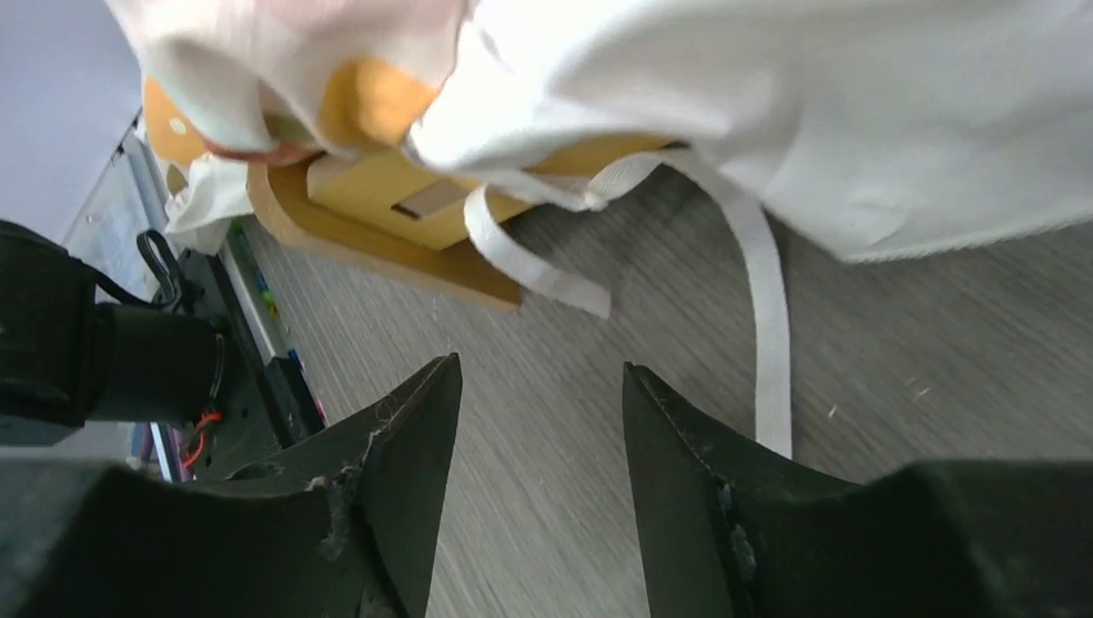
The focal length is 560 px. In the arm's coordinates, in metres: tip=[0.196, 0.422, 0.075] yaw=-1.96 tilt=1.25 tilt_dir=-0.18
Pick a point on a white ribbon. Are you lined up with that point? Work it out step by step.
White ribbon: pixel (513, 260)
Going straight down, the gripper lands at: (628, 400)
Gap right in the image ≈ -0.007 m
Gap up in the image ≈ 0.033 m
Image right, in the arm's axes = (cos(yaw), sin(yaw)) = (cos(-1.96), sin(-1.96)) = (-0.379, -0.925)
Image up, in the arm's axes = (-sin(yaw), cos(yaw)) = (0.925, -0.379)
Move = gap right * image right + gap up * image up = -0.007 * (-0.379, -0.925) + 0.033 * (0.925, -0.379) = (0.033, -0.006) m
Target = tip + move = (0.196, 0.422) + (0.033, -0.006) = (0.229, 0.416) m
Distance to move = sqrt(0.033^2 + (-0.006)^2) = 0.034 m
Lined up (within 0.02 m)? 0.034 >= 0.02, so no
